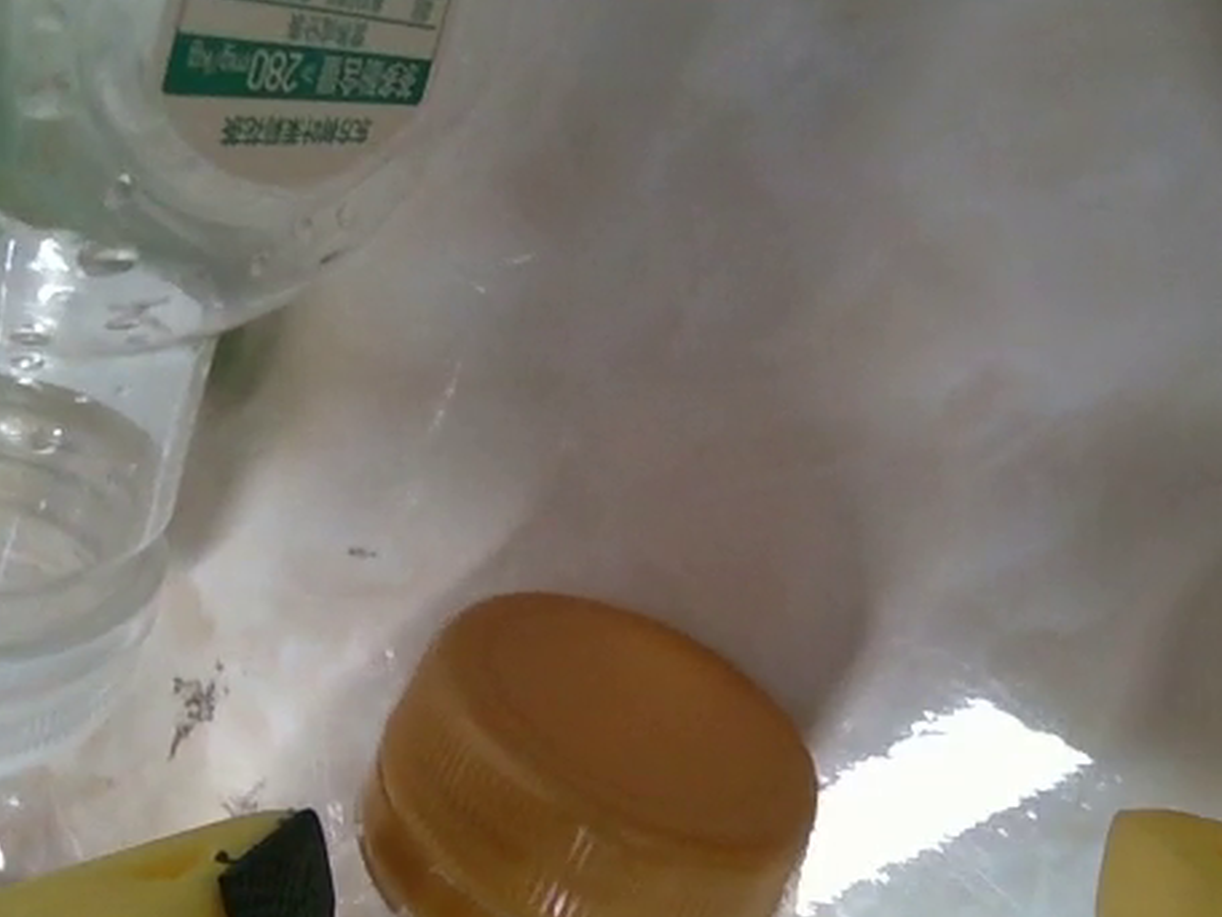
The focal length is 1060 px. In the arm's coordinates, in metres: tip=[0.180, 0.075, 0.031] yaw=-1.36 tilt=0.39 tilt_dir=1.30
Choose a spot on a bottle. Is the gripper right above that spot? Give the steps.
Bottle: pixel (590, 795)
Where the gripper would land: (731, 834)
Offset right in the picture ≈ -0.012 m
Offset up in the picture ≈ 0.006 m
Picture right, in the arm's axes = (cos(yaw), sin(yaw)) = (cos(-1.36), sin(-1.36)) = (0.209, -0.978)
Picture up, in the arm's axes = (-sin(yaw), cos(yaw)) = (0.978, 0.209)
Move = offset right × picture right + offset up × picture up = -0.012 × (0.209, -0.978) + 0.006 × (0.978, 0.209) = (0.003, 0.013) m
Goal = tip + move = (0.180, 0.075) + (0.003, 0.013) = (0.183, 0.088) m
Distance to move = √(0.003² + 0.013²) = 0.013 m
Lined up (within 0.02 m)? 0.013 < 0.02, so yes
